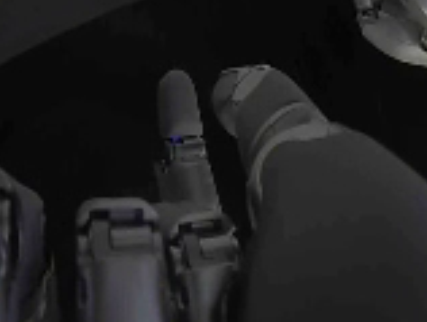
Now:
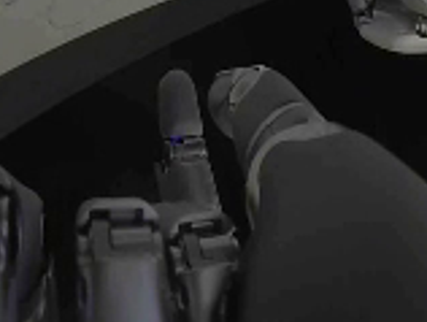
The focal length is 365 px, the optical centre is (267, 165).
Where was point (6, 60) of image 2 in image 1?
out of view
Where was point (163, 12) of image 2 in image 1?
out of view
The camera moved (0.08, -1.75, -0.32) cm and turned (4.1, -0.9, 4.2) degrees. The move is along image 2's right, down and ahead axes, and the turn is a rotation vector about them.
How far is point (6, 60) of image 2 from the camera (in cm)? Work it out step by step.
In image 1: out of view, so can't triangulate
Depth: about 23.0 cm
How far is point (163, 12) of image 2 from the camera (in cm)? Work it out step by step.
In image 1: out of view, so can't triangulate
Depth: about 40.9 cm
